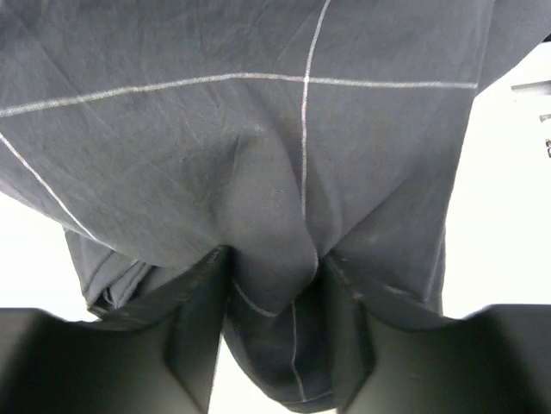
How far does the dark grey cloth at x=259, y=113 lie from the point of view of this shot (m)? roughly 0.128 m
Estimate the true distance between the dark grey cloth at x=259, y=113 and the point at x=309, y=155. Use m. roughly 0.025 m
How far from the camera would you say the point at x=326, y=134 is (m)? roughly 0.129 m
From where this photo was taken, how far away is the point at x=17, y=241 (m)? roughly 0.164 m
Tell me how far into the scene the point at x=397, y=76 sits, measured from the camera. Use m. roughly 0.130 m
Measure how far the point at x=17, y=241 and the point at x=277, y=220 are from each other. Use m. roughly 0.134 m
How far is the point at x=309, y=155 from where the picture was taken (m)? roughly 0.129 m
